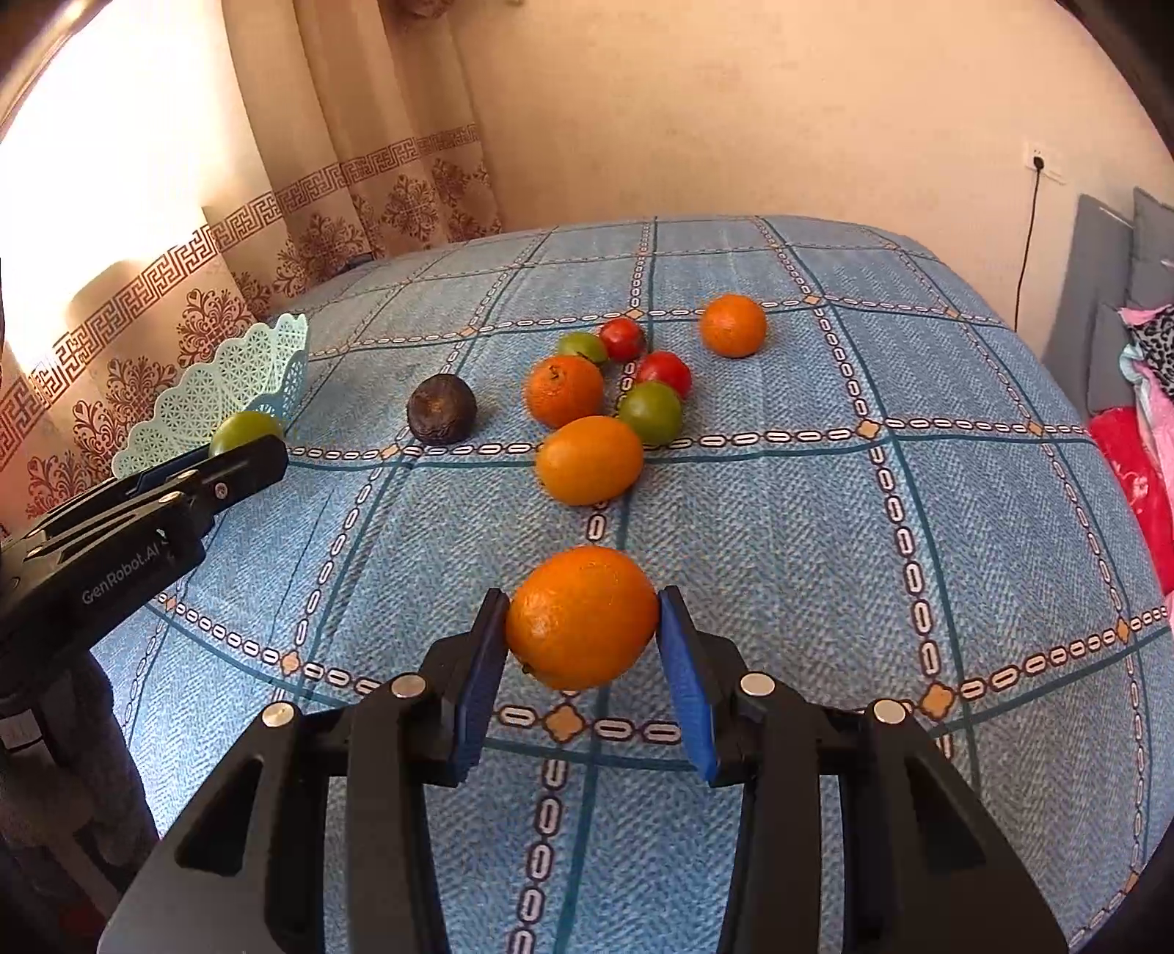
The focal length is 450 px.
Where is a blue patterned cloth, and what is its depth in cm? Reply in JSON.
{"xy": [882, 501], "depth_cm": 15.8}
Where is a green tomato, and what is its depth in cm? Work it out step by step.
Location: (650, 409)
Endpoints: (632, 387), (676, 435)
Size in the image = sqrt((676 - 632)**2 + (435 - 387)**2) = 65 px
Physical size ~ 2.9 cm
Depth = focal length * physical size / size in the image = 450 * 2.9 / 65 = 20.1 cm
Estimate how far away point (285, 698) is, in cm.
14.5
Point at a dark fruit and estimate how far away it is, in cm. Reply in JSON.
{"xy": [442, 405], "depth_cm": 22.7}
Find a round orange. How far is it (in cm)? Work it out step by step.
Location: (585, 614)
Endpoints: (529, 671), (636, 564)
Size in the image = sqrt((636 - 529)**2 + (671 - 564)**2) = 151 px
Physical size ~ 3.8 cm
Depth = focal length * physical size / size in the image = 450 * 3.8 / 151 = 11.3 cm
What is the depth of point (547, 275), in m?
0.365
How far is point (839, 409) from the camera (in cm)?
19.8
